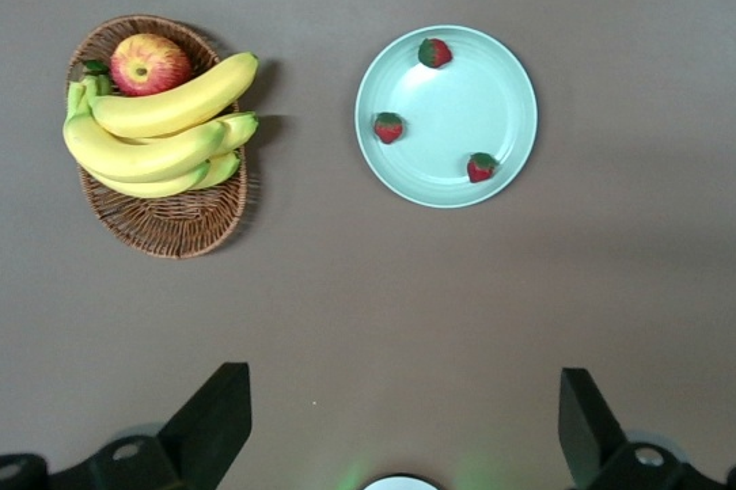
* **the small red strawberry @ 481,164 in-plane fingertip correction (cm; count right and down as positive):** (5.6, -6.3)
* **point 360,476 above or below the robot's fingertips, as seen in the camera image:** below
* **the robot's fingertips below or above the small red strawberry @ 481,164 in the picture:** below
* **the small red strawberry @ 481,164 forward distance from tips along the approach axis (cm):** 42.3
